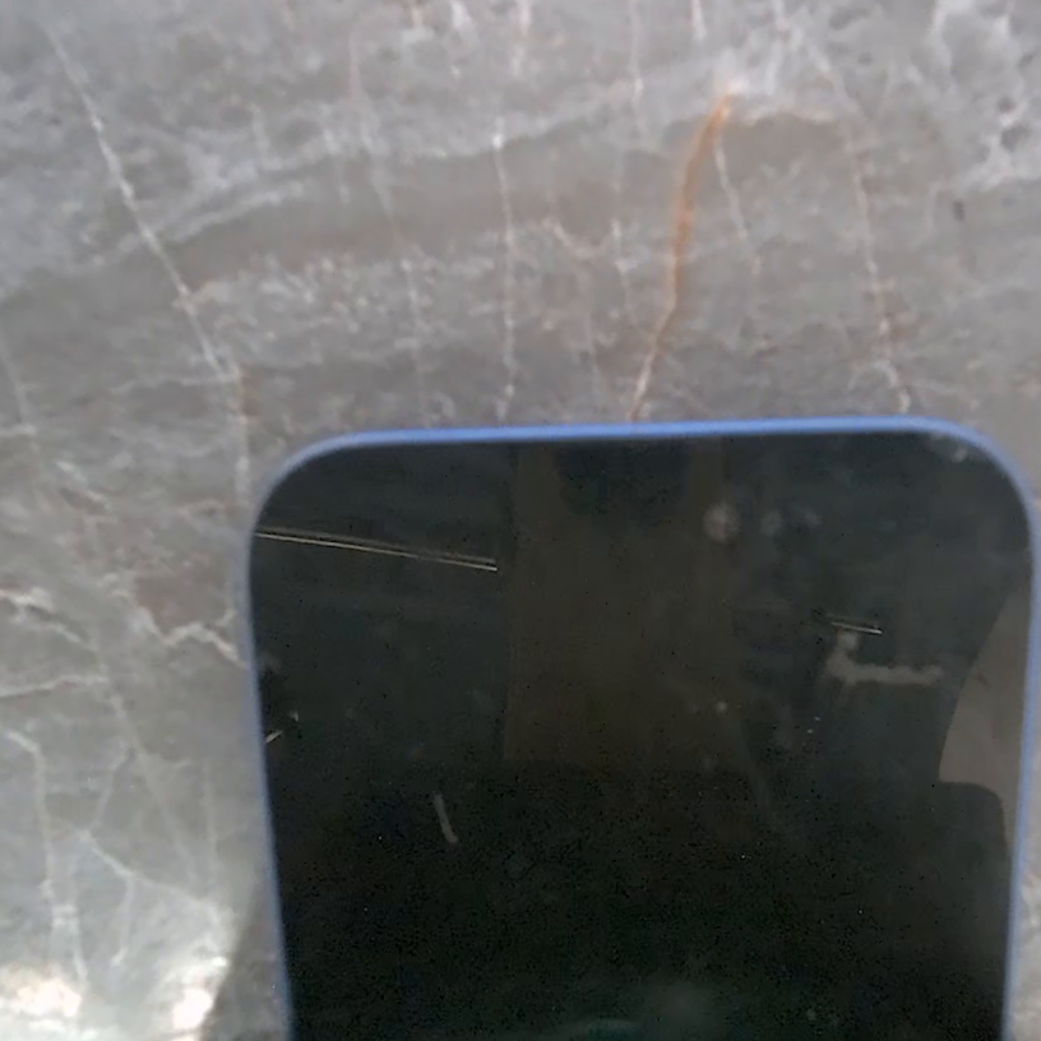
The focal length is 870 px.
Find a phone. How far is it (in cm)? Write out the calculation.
Pixel: (639, 671)
Edges: (281, 927), (1012, 927)
Apparent size = 1012 - 281 = 731 px
True size ≈ 7.0 cm
Distance from the camera = focal length · true size / apparent size = 870 · 7.0 / 731 = 8.3 cm
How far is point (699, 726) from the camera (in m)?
0.080
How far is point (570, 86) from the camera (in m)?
0.079
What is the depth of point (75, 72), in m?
0.079
